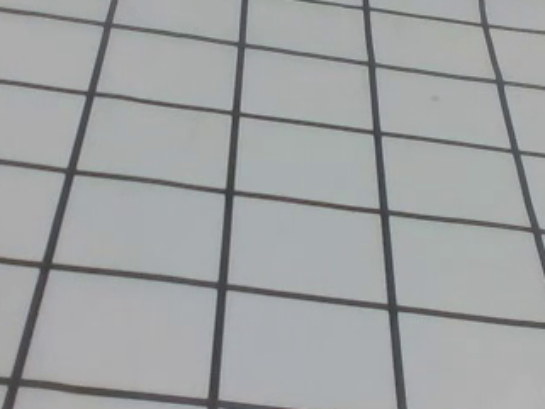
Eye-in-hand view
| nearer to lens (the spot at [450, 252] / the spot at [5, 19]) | spot at [450, 252] |
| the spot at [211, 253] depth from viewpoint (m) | 0.28 |
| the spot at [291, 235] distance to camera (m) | 0.29 |
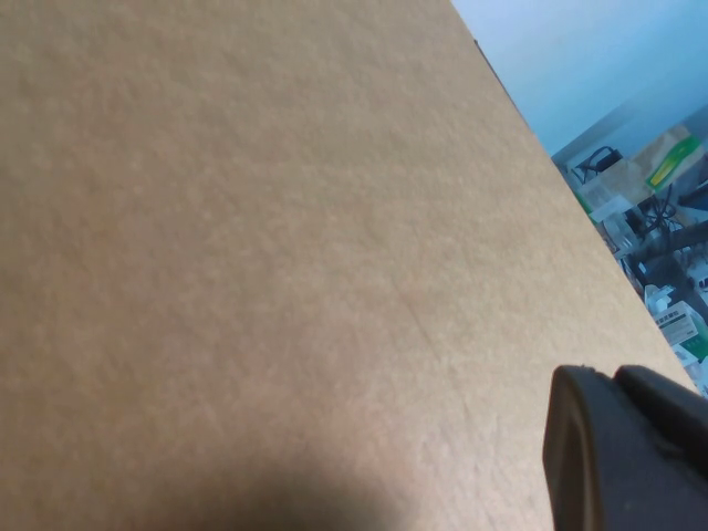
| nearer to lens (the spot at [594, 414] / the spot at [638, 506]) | spot at [638, 506] |
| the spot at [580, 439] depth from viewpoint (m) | 0.09 |
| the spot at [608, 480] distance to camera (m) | 0.08 |
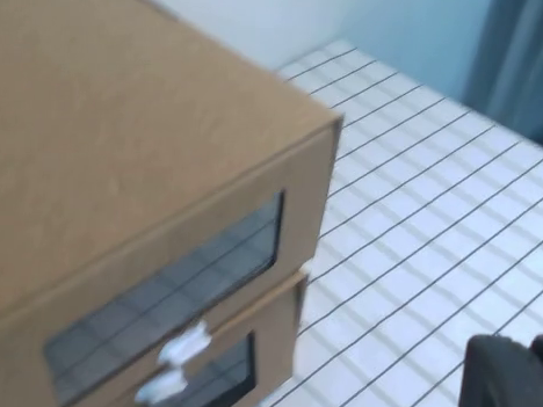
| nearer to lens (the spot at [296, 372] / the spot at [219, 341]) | spot at [219, 341] |
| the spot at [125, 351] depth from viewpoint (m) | 0.39 |
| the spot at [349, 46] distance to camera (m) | 0.98 |
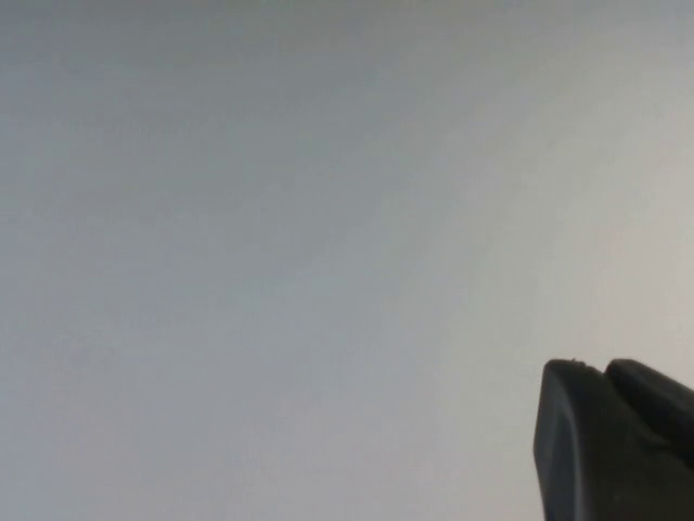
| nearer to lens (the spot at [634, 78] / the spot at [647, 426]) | spot at [647, 426] |
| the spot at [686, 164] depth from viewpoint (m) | 0.58 |
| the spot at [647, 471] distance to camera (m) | 0.08 |
